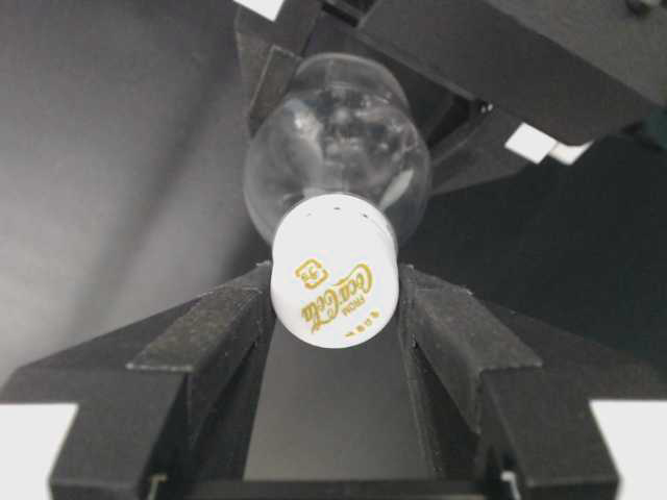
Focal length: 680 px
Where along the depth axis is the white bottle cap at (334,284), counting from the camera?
15.0 cm

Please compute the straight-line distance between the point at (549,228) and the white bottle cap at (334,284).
23.4 cm

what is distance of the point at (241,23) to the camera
21.9 cm

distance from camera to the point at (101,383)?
8.5 cm

